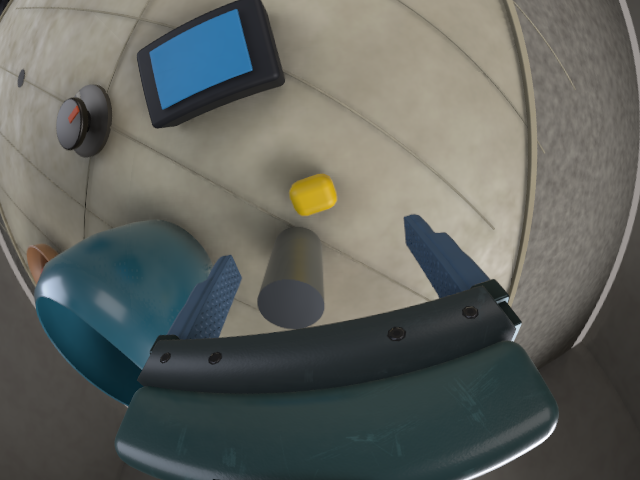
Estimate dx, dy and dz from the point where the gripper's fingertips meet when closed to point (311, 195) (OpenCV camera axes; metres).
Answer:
(-0.006, -0.047, 0.070)

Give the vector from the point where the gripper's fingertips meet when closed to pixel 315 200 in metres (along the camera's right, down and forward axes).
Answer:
(-0.003, -0.042, 0.072)

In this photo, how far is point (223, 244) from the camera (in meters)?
0.282

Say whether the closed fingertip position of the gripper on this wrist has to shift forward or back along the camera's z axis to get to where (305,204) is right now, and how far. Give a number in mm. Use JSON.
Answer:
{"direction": "forward", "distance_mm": 74}

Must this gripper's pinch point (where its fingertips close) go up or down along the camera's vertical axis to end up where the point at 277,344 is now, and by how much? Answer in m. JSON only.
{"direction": "down", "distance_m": 0.022}

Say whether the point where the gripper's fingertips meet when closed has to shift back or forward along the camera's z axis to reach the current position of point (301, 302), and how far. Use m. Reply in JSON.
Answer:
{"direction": "forward", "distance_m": 0.042}

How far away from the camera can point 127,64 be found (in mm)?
172

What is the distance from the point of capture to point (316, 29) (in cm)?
17.6

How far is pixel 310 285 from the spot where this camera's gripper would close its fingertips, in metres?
0.045

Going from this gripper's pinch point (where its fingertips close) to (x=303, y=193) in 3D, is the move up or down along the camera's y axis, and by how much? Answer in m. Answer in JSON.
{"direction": "up", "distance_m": 0.049}

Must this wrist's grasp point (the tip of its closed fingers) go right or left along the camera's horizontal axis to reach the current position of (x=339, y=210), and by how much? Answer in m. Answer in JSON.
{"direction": "right", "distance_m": 0.023}

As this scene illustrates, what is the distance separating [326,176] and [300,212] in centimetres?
4.2

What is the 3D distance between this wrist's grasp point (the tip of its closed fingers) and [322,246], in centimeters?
13.2

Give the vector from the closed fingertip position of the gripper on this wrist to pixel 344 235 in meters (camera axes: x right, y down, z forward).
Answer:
(0.029, -0.011, 0.126)

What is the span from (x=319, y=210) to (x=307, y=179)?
32mm

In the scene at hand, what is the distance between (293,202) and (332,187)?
39 mm

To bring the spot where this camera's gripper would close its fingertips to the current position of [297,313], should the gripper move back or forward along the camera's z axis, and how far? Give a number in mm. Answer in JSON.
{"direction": "forward", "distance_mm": 47}

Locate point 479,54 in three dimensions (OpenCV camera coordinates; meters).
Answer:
(0.178, -0.208, 0.177)

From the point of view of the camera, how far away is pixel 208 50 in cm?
14.5

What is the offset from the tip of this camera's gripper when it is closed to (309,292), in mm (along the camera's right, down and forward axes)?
(-7, 35, 37)
